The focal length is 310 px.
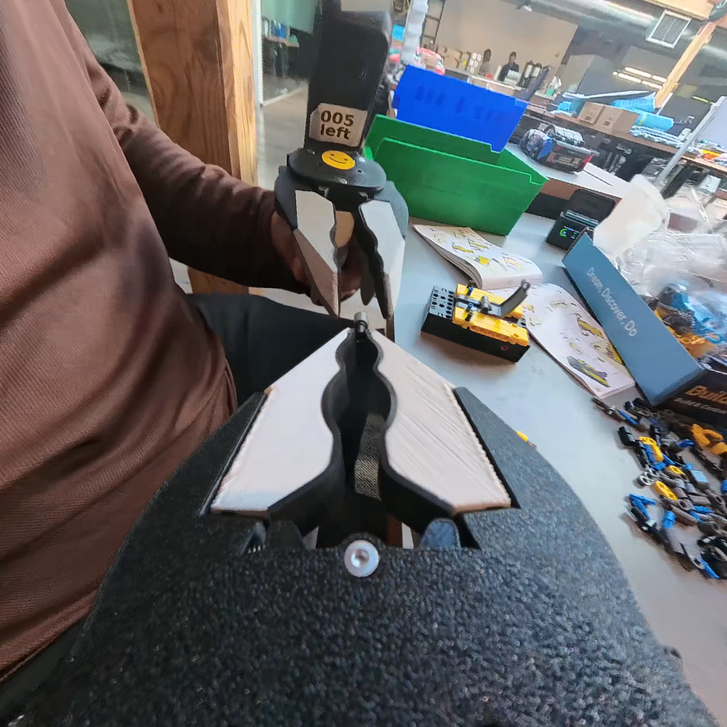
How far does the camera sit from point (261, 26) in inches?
161.41

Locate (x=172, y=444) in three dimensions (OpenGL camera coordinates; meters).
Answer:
(-0.133, -0.057, -0.212)

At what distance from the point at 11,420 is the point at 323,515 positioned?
16.2cm

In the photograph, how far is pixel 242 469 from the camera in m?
0.071

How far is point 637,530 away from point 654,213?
0.345 m

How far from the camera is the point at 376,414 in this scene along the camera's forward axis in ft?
0.807

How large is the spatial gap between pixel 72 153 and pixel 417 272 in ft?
1.088

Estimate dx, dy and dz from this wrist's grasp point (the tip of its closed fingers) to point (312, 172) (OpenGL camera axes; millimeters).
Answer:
(-36, 122, -65)

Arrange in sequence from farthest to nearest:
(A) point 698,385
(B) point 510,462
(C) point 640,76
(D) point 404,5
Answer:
(C) point 640,76, (D) point 404,5, (A) point 698,385, (B) point 510,462

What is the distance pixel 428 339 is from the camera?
1.022ft

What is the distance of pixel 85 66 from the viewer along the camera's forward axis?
240mm

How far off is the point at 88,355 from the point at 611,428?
0.397 m

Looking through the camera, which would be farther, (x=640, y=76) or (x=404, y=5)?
(x=640, y=76)

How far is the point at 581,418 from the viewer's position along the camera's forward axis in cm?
27.7

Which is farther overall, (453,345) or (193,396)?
(453,345)

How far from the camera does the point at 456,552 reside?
0.053 metres

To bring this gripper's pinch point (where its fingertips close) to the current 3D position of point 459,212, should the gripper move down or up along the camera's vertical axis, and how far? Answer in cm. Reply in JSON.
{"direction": "up", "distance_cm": 25.0}

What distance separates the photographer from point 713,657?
0.167 metres

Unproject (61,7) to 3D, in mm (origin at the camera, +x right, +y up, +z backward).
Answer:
(-215, 254, -218)

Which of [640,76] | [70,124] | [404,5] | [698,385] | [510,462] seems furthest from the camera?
[640,76]

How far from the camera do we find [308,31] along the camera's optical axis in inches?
174.39

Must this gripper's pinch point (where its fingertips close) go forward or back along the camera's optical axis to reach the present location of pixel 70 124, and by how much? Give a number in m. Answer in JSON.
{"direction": "forward", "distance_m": 0.030}

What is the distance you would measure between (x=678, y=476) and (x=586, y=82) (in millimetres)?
6321

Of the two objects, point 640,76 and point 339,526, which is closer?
point 339,526

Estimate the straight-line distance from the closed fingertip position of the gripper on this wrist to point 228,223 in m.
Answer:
0.245

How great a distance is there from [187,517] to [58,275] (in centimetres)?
18.2

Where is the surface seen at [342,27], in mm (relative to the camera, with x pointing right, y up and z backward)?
(-12, 188, -171)
